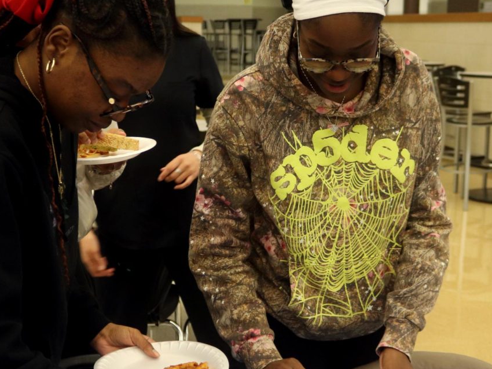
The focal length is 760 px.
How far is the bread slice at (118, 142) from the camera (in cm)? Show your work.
Opposite edges: (99, 140), (138, 148)
Physical size ≈ 9.9 cm
Apparent size = √((138 − 99)² + (148 − 140)²) = 40 px
Distance from the camera = focal length × physical size / apparent size = 760 × 9.9 / 40 = 188.1 cm
